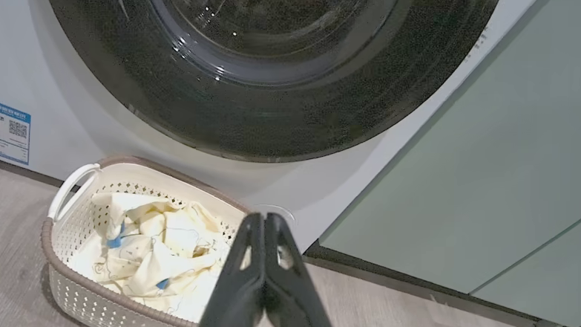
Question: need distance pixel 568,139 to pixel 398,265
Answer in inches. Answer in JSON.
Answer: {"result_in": 14.4}

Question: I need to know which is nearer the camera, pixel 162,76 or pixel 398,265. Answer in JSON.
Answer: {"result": "pixel 162,76"}

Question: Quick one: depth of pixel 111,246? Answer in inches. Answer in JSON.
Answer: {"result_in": 19.8}

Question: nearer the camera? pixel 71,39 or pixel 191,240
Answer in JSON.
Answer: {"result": "pixel 71,39"}

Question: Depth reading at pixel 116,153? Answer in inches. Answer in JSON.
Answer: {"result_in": 21.6}

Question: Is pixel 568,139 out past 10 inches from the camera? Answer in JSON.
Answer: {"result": true}

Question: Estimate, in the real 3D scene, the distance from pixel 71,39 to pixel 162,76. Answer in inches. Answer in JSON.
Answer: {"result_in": 4.2}

